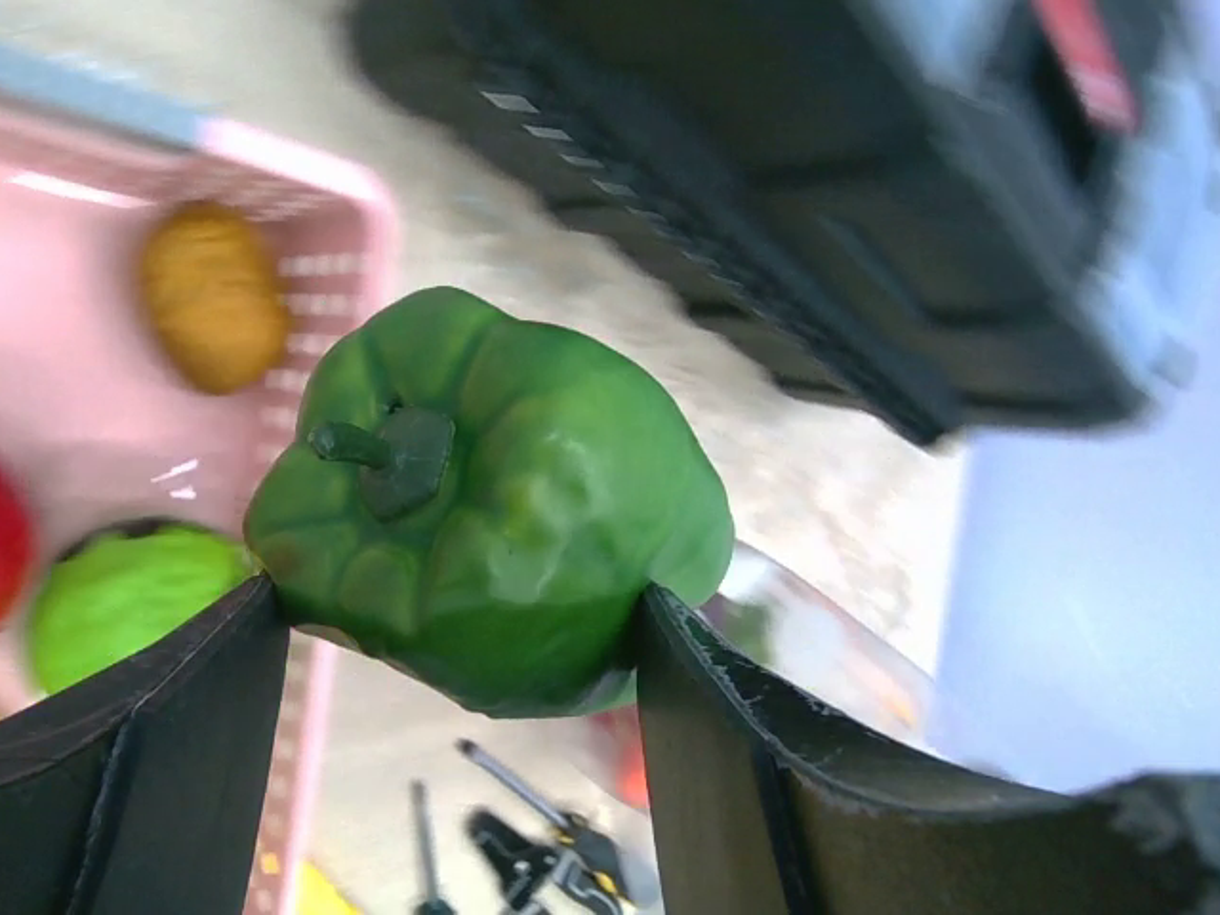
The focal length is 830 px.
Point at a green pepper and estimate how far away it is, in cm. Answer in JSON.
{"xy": [490, 490], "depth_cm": 12.1}
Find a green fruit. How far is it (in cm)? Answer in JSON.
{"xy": [142, 576], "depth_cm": 26.4}
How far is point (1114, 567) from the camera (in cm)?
71.9
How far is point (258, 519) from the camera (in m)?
0.13
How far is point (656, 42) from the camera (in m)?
0.25
